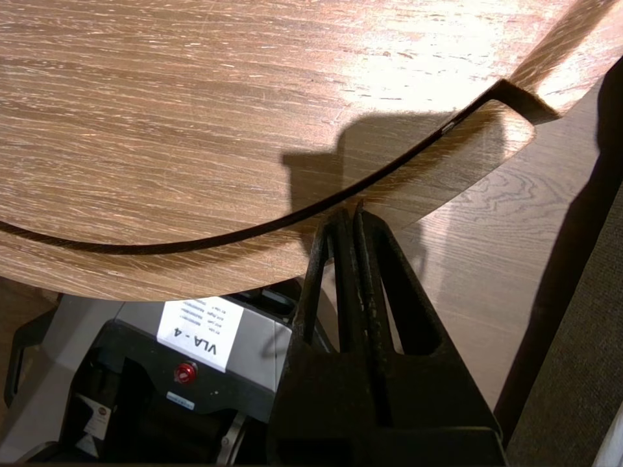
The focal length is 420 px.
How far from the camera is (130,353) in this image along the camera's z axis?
1.846ft

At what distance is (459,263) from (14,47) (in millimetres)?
638

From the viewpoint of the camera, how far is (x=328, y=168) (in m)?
0.15

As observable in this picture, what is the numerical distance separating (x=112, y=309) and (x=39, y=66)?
453mm

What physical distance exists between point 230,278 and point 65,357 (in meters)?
0.56

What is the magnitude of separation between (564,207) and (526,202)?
0.05 meters

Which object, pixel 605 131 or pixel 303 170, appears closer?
pixel 303 170

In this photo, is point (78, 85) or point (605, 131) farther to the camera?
point (605, 131)

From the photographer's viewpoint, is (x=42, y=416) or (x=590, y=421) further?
(x=42, y=416)

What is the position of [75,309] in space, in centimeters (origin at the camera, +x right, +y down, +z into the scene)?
(-32.7, 10.6, 57.0)

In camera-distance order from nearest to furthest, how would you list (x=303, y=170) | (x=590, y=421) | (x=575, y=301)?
1. (x=303, y=170)
2. (x=590, y=421)
3. (x=575, y=301)

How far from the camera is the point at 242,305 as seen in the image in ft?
1.70

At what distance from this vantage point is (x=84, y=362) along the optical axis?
1.928 feet

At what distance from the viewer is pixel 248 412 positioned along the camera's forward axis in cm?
53.9

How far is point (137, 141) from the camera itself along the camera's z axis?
15.7 cm

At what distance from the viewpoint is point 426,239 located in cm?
68.2

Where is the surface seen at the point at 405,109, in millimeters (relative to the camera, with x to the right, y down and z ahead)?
(31, -41, 137)

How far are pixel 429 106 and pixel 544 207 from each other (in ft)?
1.95

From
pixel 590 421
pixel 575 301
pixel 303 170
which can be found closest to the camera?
pixel 303 170

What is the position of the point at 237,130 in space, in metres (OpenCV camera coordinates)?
(-0.027, -0.037, 0.150)

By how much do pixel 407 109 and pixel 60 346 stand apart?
63.2cm

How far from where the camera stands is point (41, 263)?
167 millimetres

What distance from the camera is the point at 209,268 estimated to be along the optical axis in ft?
0.52
